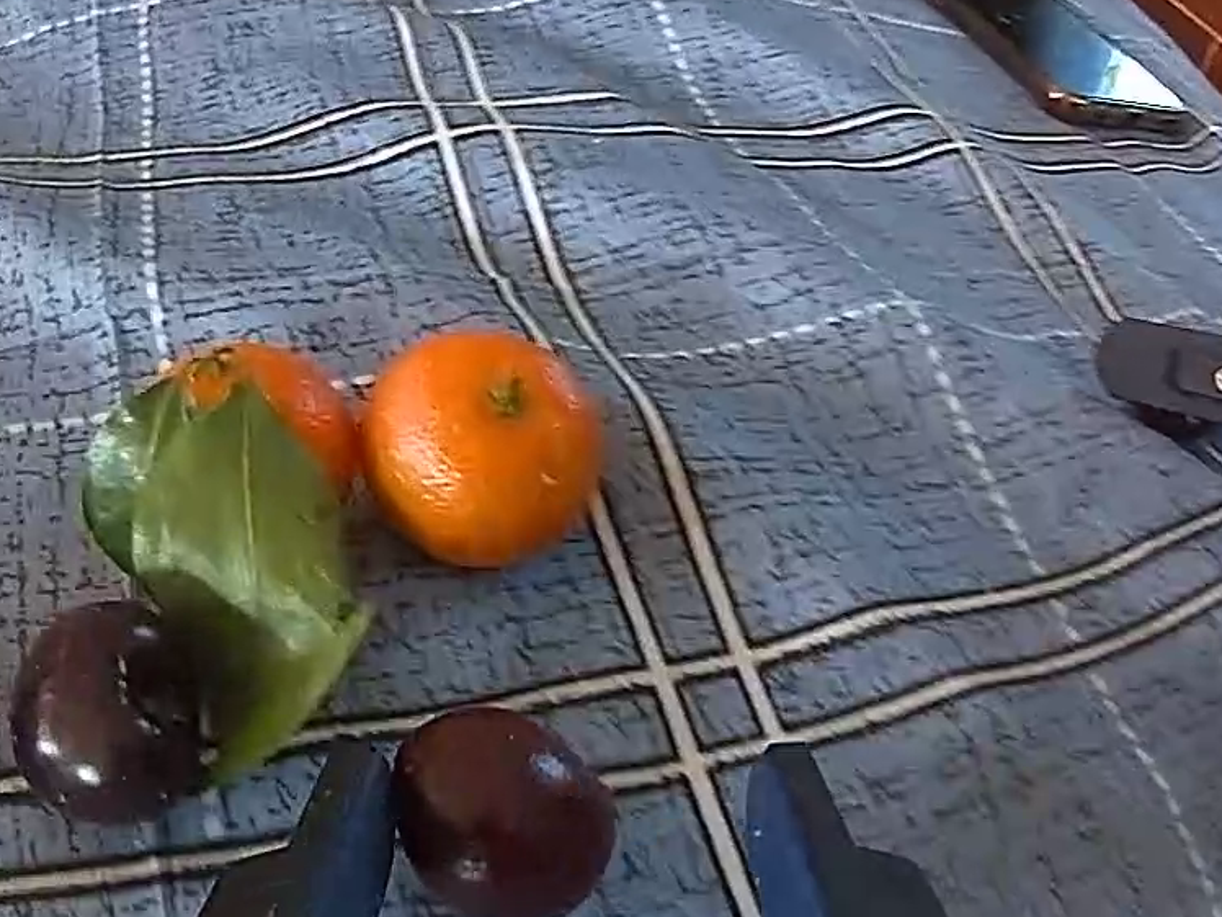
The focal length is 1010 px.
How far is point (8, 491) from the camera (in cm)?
15.4
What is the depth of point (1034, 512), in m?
0.187
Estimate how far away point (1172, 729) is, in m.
0.162
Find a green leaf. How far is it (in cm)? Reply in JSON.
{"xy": [237, 561], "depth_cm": 12.9}
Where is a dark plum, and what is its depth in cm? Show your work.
Location: (507, 818)
Endpoints: (417, 728), (576, 907)
Size in the image = √((576 - 417)² + (907 - 728)²) = 239 px
Actual size ≈ 2.9 cm
Depth = focal length × actual size / size in the image = 1010 × 2.9 / 239 = 12.3 cm
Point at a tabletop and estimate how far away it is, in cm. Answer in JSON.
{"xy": [744, 193], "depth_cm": 23.0}
